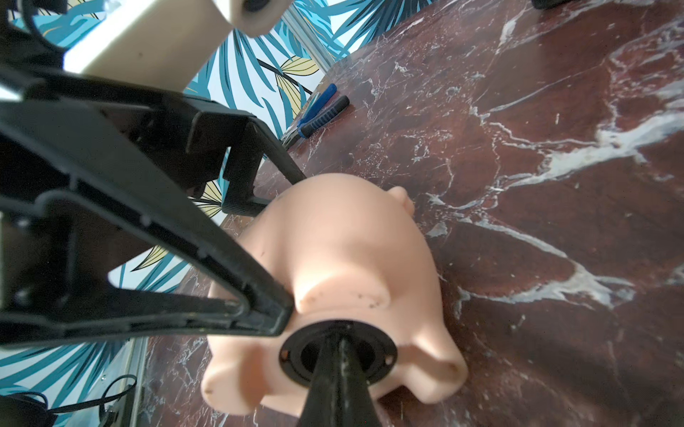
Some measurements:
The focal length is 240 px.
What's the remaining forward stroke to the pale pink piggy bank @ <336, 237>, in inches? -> 0.3
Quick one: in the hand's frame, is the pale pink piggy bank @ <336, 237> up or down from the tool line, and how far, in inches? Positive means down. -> -1.7
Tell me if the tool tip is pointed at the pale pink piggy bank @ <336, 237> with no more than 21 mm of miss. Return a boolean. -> false
